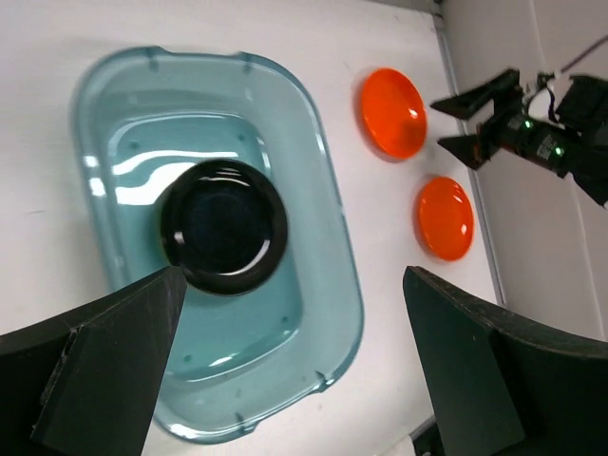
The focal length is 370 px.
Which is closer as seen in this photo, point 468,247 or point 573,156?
point 573,156

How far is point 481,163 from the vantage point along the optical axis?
1.930 ft

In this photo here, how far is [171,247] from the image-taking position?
0.36 meters

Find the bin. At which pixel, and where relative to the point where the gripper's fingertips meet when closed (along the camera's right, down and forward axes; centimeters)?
(328,190), offset (3.1, -6.6, 28.6)

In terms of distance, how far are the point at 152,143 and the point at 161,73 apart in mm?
79

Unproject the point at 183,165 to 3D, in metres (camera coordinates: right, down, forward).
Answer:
(-0.138, -0.076, 0.416)

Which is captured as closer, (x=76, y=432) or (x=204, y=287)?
(x=76, y=432)

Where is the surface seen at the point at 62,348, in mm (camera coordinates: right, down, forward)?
(-51, 24, 77)

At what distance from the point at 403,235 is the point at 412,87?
25.2 cm

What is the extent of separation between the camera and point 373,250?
0.56 m

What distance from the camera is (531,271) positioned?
74.3 cm

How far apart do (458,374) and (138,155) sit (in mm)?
383

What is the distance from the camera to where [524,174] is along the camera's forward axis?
71.3 cm

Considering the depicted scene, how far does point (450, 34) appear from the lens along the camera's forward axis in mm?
763

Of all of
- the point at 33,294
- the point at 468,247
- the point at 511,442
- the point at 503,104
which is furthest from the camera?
the point at 468,247

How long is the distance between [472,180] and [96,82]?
684mm

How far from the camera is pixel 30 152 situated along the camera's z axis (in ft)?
1.11

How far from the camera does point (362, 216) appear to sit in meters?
0.56
